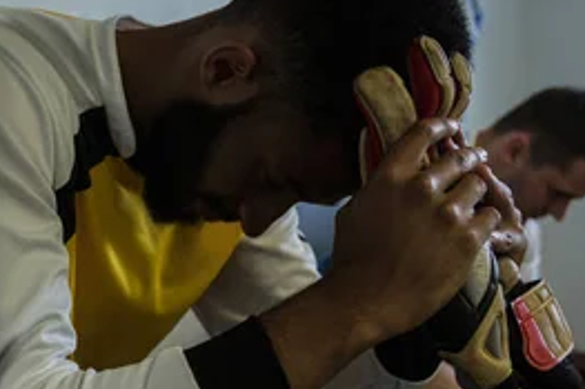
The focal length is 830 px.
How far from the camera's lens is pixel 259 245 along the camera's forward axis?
3.06 feet

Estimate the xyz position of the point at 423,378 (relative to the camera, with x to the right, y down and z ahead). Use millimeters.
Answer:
(118, 169, 779)

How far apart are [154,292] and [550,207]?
1.08 metres

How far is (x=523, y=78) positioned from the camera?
2.74 metres

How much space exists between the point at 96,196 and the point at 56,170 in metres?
0.12

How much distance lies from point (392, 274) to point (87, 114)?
0.92 ft

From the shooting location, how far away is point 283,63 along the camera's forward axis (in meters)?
0.69

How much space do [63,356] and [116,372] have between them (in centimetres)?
4

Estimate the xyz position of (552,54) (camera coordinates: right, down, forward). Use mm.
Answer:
(786, -428, 2691)

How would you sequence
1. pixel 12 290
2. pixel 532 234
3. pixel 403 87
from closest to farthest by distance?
1. pixel 12 290
2. pixel 403 87
3. pixel 532 234

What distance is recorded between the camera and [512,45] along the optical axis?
2.70 meters

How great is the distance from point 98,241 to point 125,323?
3.7 inches

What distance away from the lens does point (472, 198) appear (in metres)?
0.62

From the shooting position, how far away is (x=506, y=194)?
69 cm

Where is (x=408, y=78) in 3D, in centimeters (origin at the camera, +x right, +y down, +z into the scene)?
(9, -9, 66)

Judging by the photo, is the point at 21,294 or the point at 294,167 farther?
the point at 294,167

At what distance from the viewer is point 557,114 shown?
1673 millimetres

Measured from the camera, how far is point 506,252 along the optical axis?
2.55 ft

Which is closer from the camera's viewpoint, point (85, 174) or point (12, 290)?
point (12, 290)

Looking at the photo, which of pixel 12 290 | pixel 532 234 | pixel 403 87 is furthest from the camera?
pixel 532 234

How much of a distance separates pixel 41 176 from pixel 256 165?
0.64 ft

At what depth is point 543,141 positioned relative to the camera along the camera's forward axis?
1677mm
